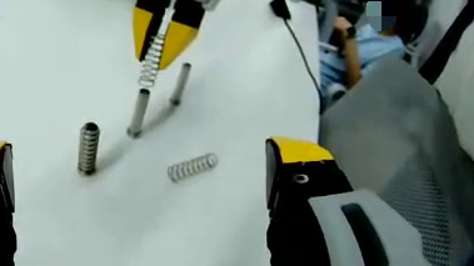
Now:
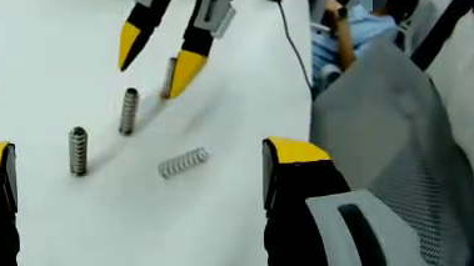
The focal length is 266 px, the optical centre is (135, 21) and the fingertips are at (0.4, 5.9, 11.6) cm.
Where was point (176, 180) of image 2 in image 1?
[184, 184]
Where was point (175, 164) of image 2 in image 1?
[185, 168]
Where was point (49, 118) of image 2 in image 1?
[56, 119]
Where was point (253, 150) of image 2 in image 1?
[258, 155]
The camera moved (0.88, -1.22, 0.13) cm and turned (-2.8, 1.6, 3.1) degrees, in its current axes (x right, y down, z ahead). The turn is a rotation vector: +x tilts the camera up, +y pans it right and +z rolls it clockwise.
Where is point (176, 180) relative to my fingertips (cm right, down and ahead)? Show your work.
Same point in image 1: (184, 184)
Lens distortion: too large to triangulate
Depth ≈ 22.0 cm
Right of the camera ≈ 3.9 cm
Down from the camera ≈ 15.2 cm
Offset = (right, down, depth) − fingertips = (3.9, 15.2, 22.0) − (0.4, 5.9, 11.6) = (3.5, 9.3, 10.4) cm
Between the fingers? no
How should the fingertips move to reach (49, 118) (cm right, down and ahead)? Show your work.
Same point in image 1: (56, 119)
Lens distortion: too large to triangulate
Depth ≈ 27.6 cm
Right of the camera ≈ -9.7 cm
Down from the camera ≈ 10.9 cm
Offset = (right, down, depth) − fingertips = (-9.7, 10.9, 27.6) − (0.4, 5.9, 11.6) = (-10.1, 5.0, 16.0) cm
Between the fingers? no
